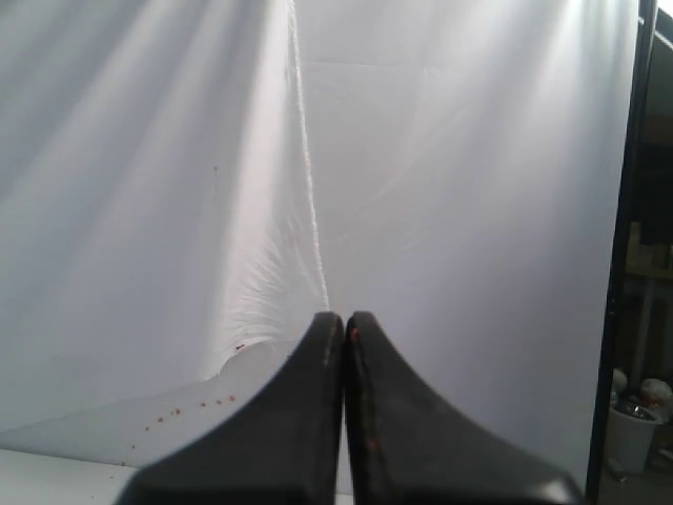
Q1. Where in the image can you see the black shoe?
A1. No black shoe visible.

